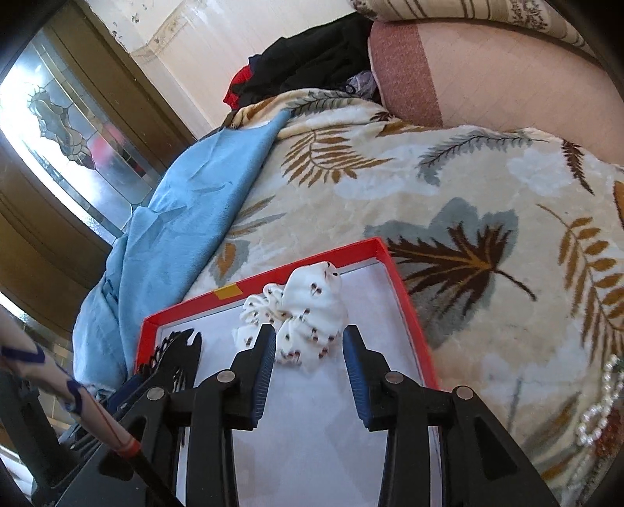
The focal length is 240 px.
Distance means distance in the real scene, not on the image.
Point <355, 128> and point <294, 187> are 0.146 meters apart.
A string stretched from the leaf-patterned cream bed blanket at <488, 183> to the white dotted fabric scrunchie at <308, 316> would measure 0.219 meters.
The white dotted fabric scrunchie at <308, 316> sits 0.136 meters from the camera.
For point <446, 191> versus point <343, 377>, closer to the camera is point <343, 377>.
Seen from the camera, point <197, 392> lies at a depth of 0.066 meters.
